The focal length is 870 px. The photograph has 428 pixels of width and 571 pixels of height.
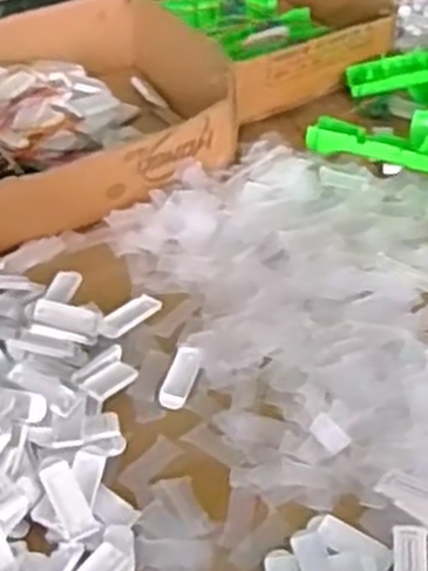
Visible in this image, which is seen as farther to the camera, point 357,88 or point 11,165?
point 357,88

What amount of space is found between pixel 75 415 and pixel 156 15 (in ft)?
1.678

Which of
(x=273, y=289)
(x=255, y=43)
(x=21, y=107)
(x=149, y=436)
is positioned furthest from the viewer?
(x=255, y=43)

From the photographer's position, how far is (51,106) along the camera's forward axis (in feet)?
2.842

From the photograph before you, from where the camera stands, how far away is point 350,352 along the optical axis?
636 millimetres

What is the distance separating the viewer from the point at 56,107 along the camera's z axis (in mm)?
865

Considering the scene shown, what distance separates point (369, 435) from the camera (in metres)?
0.578

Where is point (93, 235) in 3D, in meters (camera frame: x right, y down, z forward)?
(-0.107, -0.043, 0.783)

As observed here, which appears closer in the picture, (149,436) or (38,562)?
(38,562)

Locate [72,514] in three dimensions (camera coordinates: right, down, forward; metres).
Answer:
(-0.090, 0.145, 0.538)

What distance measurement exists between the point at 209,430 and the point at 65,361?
4.87 inches

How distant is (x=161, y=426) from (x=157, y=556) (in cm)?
11.0

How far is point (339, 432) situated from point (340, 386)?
1.83 inches

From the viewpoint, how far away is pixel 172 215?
2.524 ft

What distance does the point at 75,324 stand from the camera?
679mm

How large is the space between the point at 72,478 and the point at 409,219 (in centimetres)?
38.9

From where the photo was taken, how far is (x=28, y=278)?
2.430 feet

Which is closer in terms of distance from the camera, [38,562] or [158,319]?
[38,562]

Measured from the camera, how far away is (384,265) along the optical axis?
0.710m

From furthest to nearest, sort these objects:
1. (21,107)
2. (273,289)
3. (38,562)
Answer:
(21,107), (273,289), (38,562)

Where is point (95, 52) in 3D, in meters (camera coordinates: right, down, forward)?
(-0.125, -0.241, 0.962)

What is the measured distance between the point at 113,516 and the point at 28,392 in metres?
0.103

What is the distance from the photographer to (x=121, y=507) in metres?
0.552
